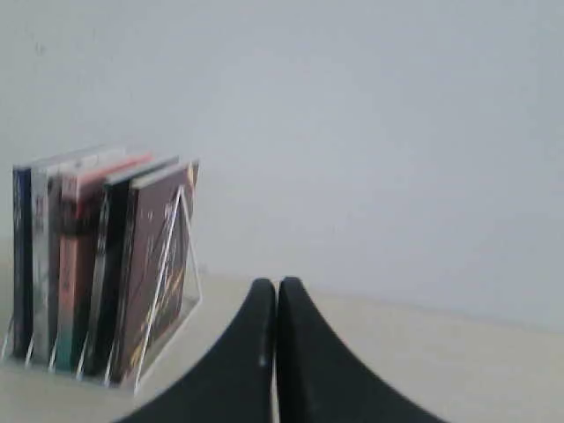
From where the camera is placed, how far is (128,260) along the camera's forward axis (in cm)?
43.1

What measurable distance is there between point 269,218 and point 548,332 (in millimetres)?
445

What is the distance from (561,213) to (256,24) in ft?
1.666

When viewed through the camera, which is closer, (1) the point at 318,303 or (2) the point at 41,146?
(1) the point at 318,303

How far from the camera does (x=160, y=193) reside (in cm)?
45.9

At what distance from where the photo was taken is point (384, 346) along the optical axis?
0.570 meters

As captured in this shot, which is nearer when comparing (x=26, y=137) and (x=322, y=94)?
(x=322, y=94)

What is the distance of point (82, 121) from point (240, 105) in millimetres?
263

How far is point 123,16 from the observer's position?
0.654 metres

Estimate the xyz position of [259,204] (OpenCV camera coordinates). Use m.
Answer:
(-0.033, 0.017, 0.688)

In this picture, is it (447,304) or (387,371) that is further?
(447,304)

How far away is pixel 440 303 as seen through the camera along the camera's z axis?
67.7 centimetres

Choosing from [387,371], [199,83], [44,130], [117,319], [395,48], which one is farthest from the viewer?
[44,130]

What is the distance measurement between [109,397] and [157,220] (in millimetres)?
183

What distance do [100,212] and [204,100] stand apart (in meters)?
0.285

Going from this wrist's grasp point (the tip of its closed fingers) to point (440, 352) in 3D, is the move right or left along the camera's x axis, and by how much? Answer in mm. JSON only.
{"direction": "right", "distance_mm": 208}

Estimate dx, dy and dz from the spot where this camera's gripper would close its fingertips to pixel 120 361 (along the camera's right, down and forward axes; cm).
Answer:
(-16.5, 14.2, 33.1)

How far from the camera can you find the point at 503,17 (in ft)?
1.878

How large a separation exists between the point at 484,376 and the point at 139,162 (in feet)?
1.616

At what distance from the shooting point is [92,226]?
43.5 centimetres

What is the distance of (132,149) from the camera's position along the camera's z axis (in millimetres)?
703

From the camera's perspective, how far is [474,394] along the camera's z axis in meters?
0.495

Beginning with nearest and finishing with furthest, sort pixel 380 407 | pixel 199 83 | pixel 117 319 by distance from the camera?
pixel 380 407 < pixel 117 319 < pixel 199 83

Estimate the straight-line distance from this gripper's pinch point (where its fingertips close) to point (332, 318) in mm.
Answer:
531

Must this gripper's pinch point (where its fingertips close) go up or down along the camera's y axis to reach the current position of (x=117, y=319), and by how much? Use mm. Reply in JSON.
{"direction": "down", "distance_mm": 98}

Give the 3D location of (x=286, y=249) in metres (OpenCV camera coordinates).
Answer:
(0.010, 0.091, 0.698)

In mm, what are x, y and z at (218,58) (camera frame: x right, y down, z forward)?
(-91, -200, 645)
